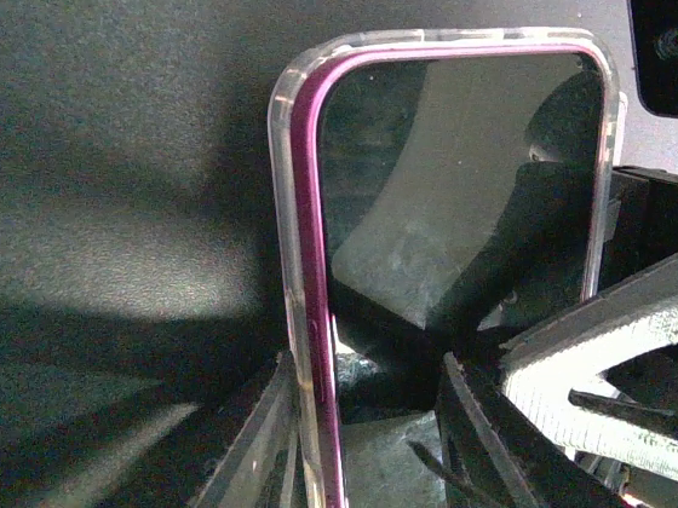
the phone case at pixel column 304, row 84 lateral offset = 10 mm to the left
